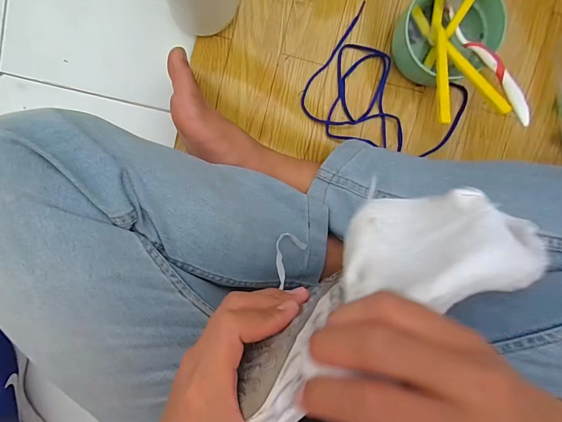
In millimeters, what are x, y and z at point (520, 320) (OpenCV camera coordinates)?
(199, 93, 302)

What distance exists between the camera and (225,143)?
369mm

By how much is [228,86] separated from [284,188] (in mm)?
160

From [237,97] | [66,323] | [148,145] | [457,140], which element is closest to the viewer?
[66,323]

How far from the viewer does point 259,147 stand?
0.389 meters

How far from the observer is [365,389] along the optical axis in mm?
142

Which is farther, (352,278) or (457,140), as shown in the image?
(457,140)

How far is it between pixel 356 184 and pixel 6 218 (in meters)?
0.307

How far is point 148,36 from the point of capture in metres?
0.515

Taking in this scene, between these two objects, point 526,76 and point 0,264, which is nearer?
point 0,264

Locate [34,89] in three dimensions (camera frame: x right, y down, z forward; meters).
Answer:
(-0.326, -0.160, 0.414)

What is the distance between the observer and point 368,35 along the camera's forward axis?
44.9 centimetres

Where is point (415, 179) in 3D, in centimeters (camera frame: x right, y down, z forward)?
(13.1, -3.1, 35.2)

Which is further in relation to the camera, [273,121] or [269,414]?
[273,121]

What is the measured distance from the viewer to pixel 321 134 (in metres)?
0.448

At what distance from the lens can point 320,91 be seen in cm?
44.9

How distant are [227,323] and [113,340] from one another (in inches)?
5.43

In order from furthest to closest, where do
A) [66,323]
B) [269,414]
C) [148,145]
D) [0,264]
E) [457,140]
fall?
[457,140] > [148,145] > [66,323] > [0,264] > [269,414]

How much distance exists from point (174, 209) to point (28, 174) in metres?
0.107

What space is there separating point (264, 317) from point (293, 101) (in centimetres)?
32.4

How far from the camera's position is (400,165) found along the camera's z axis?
1.202ft

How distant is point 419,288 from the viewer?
0.643 ft

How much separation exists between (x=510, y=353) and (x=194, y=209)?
291 mm
